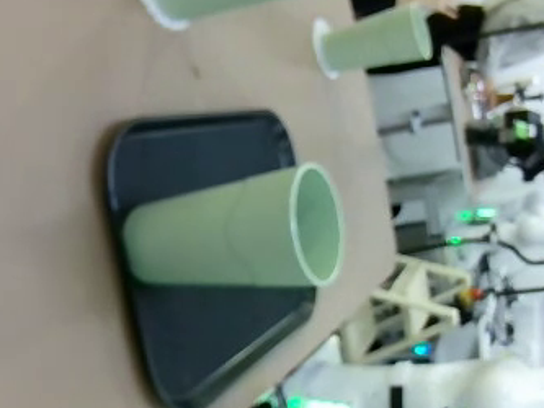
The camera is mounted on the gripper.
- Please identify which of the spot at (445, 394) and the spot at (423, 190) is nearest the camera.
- the spot at (445, 394)
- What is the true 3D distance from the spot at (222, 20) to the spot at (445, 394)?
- 0.68 metres
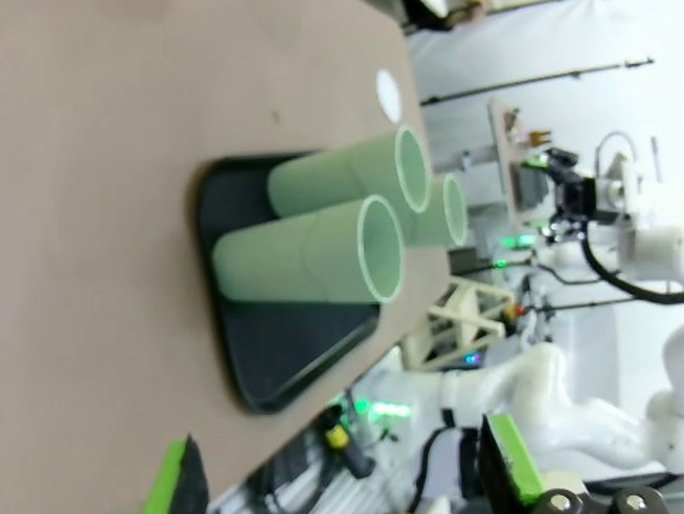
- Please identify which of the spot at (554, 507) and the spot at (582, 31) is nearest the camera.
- the spot at (554, 507)
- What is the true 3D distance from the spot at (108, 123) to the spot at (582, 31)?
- 2.87 metres
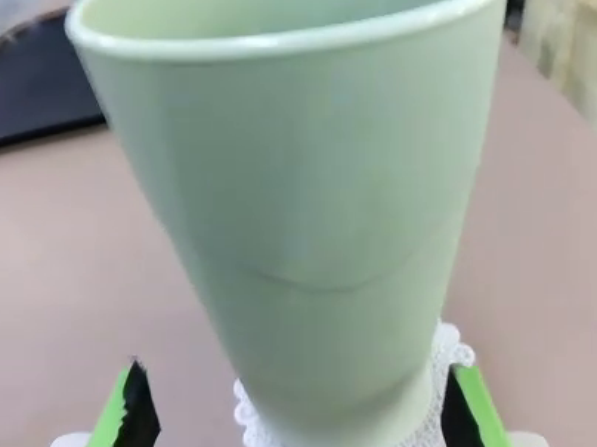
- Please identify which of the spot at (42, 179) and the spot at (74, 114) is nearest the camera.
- the spot at (42, 179)
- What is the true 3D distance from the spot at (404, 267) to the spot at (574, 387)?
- 0.13 metres
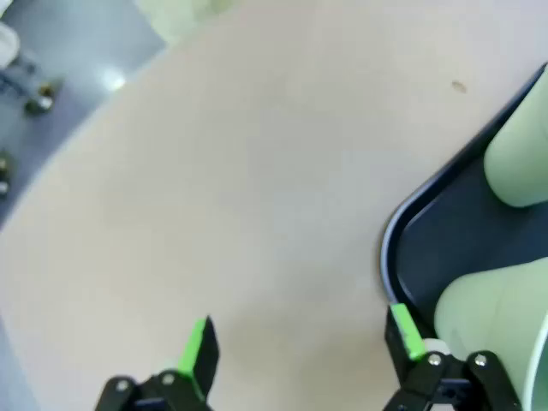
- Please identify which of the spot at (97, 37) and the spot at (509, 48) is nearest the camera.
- the spot at (509, 48)
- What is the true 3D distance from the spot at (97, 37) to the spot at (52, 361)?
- 2.07 metres
